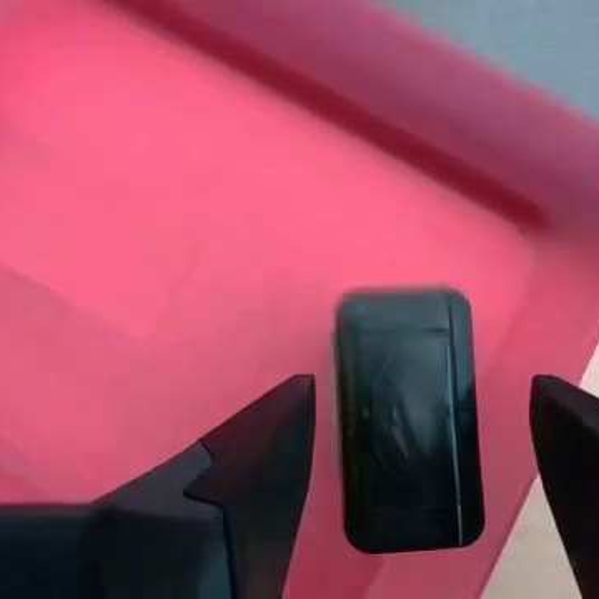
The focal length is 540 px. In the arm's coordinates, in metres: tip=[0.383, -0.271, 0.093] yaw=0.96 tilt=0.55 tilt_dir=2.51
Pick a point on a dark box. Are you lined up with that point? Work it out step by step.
Dark box: at (405, 415)
Where the gripper would land: (422, 394)
Error right in the image ≈ -0.004 m
Error up in the image ≈ -0.004 m
Image right, in the arm's axes = (cos(yaw), sin(yaw)) = (cos(0.96), sin(0.96)) = (0.574, 0.819)
Image up, in the arm's axes = (-sin(yaw), cos(yaw)) = (-0.819, 0.574)
Move = error right × image right + error up × image up = -0.004 × (0.574, 0.819) + (-0.004) × (-0.819, 0.574) = (0.001, -0.006) m
Target = tip + move = (0.383, -0.271) + (0.001, -0.006) = (0.384, -0.277) m
Distance to move = √(0.001² + (-0.006)²) = 0.006 m
Lined up (within 0.02 m)? 0.006 < 0.02, so yes
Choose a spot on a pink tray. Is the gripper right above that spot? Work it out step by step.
Pink tray: at (87, 285)
Where the gripper would land: (422, 394)
Error right in the image ≈ -0.116 m
Error up in the image ≈ 0.041 m
Image right, in the arm's axes = (cos(yaw), sin(yaw)) = (cos(0.96), sin(0.96)) = (0.574, 0.819)
Image up, in the arm's axes = (-sin(yaw), cos(yaw)) = (-0.819, 0.574)
Move = error right × image right + error up × image up = -0.116 × (0.574, 0.819) + 0.041 × (-0.819, 0.574) = (-0.100, -0.071) m
Target = tip + move = (0.383, -0.271) + (-0.100, -0.071) = (0.283, -0.342) m
Distance to move = √((-0.100)² + (-0.071)²) = 0.123 m
Lined up (within 0.02 m)? 0.123 ≥ 0.02, so no
